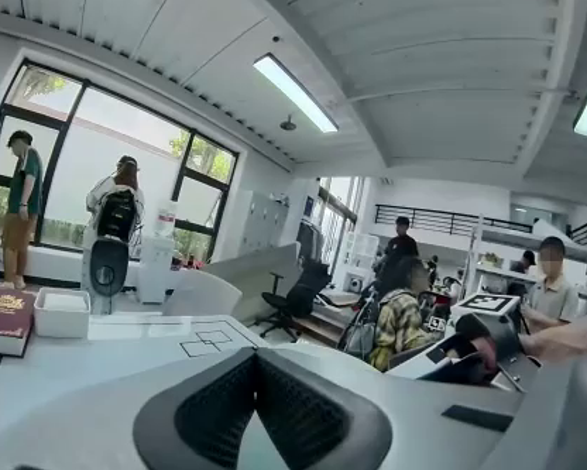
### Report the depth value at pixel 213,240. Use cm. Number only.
362

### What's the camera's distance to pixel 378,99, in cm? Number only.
217

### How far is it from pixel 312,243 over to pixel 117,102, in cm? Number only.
435

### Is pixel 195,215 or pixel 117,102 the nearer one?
pixel 117,102

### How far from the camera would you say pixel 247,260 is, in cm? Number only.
306

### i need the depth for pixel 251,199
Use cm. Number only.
323

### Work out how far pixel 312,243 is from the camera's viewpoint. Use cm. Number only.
472

